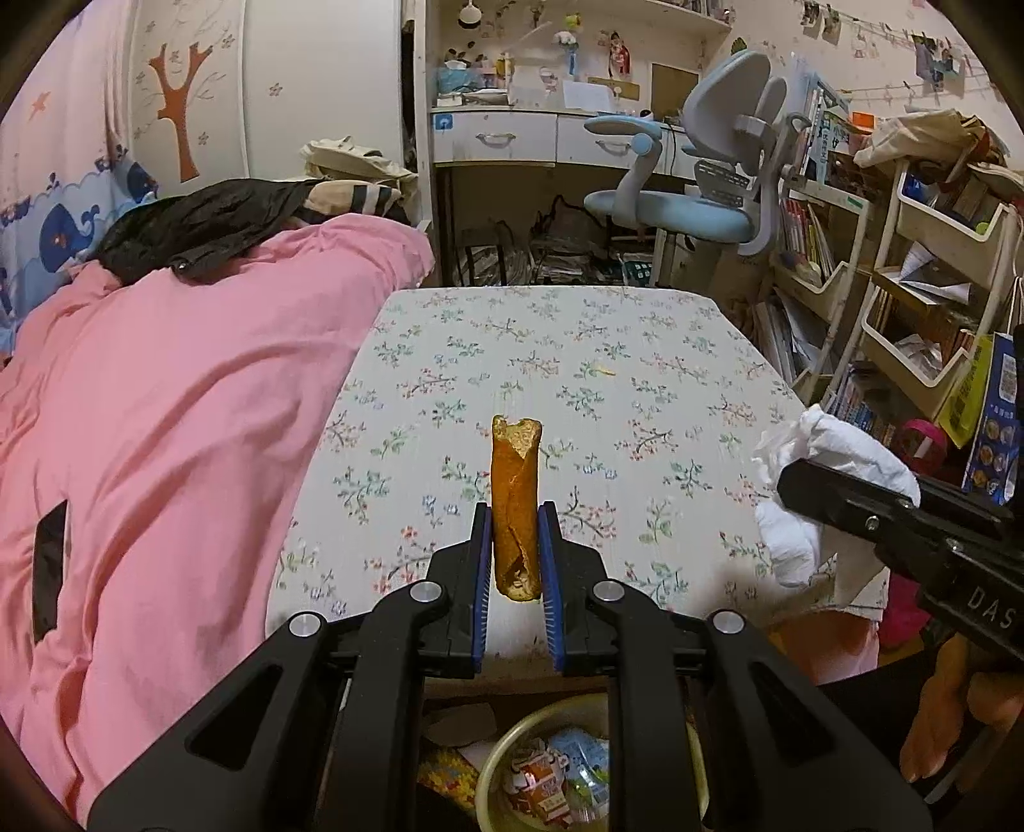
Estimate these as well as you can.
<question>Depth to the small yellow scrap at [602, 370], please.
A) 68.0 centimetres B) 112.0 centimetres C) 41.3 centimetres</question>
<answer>C</answer>
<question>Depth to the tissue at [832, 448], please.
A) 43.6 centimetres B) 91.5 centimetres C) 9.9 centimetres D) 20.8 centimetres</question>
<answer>C</answer>
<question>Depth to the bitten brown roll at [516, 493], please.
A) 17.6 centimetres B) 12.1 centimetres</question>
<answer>B</answer>
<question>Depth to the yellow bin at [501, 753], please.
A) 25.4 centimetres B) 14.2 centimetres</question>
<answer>A</answer>
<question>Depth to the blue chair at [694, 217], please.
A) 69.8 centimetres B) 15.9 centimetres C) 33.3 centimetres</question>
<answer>A</answer>
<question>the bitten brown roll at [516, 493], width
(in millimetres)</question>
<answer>14 millimetres.</answer>
